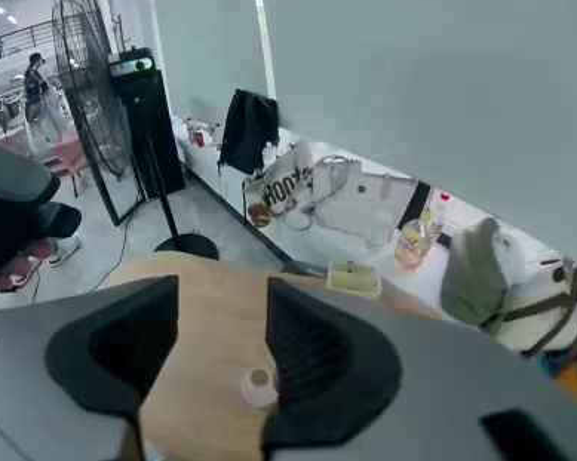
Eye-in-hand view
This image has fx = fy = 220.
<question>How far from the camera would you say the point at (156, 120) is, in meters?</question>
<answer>Depth: 1.424 meters.</answer>
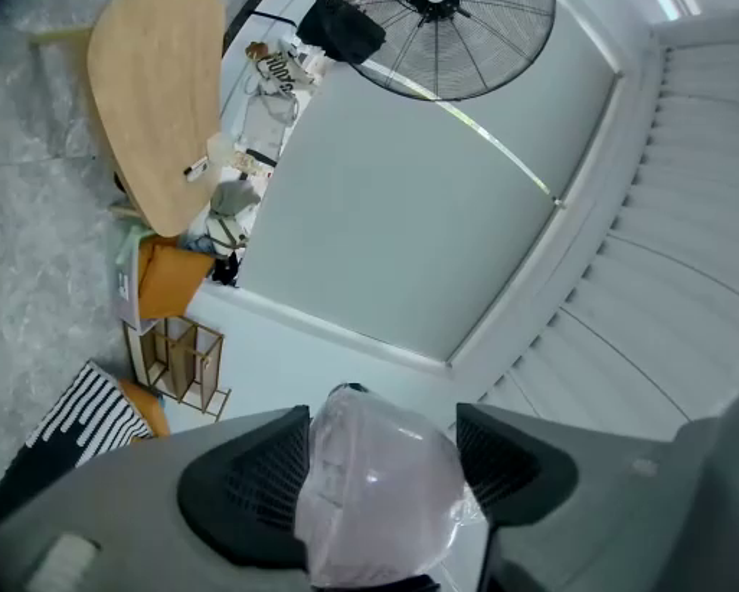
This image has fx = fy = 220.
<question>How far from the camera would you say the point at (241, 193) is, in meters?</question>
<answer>Depth: 1.169 meters.</answer>
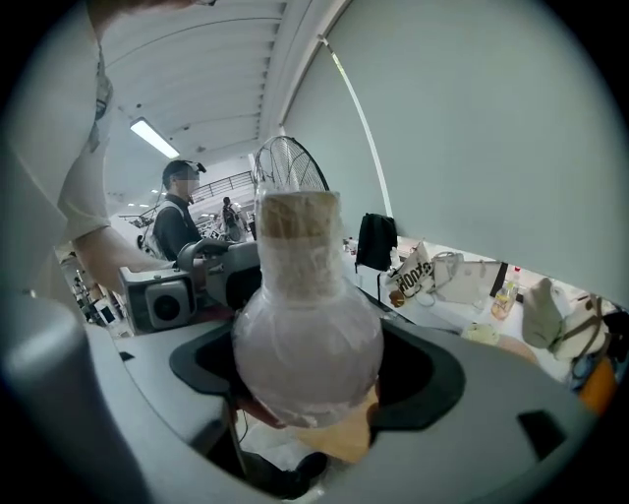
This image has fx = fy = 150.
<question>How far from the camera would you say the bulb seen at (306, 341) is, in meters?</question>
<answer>Depth: 0.070 meters.</answer>
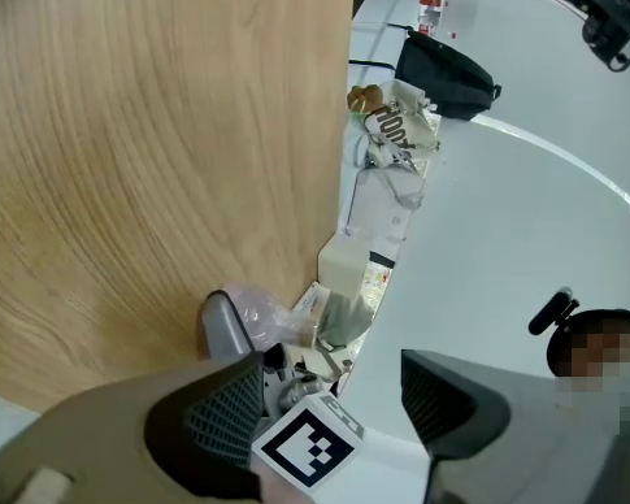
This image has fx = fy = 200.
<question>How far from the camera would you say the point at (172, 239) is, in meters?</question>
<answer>Depth: 0.141 meters.</answer>
